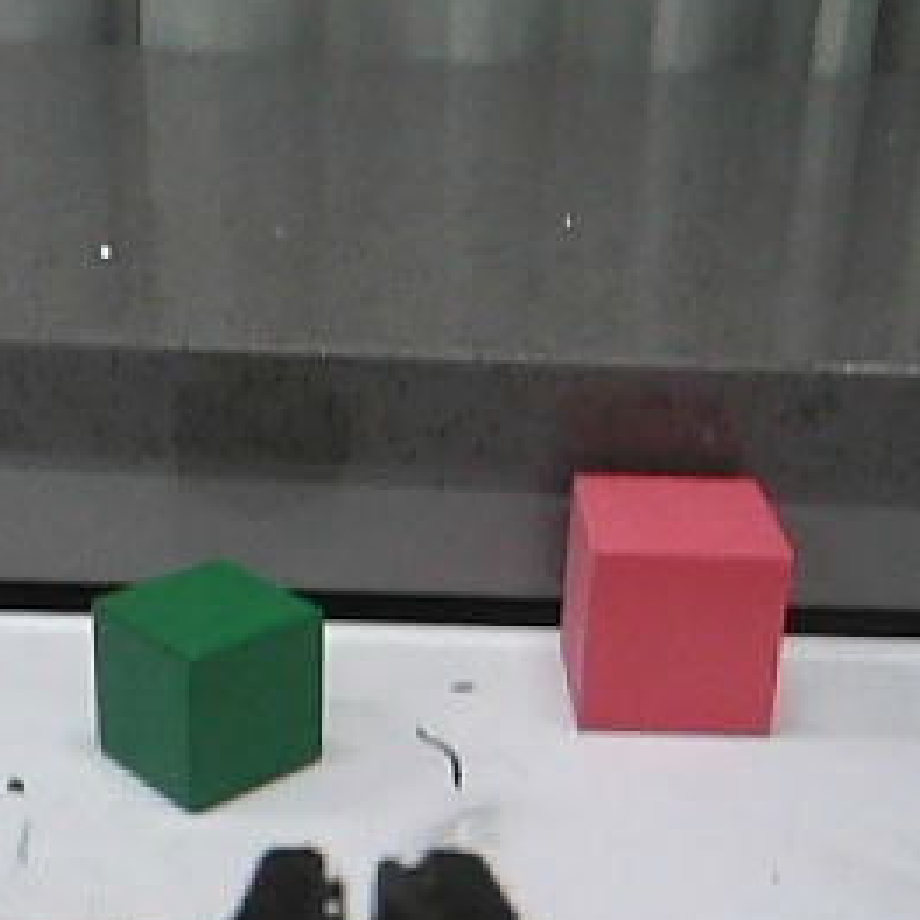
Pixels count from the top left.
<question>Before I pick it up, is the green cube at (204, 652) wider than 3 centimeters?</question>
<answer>yes</answer>
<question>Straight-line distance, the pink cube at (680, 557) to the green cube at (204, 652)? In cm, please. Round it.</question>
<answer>14</answer>
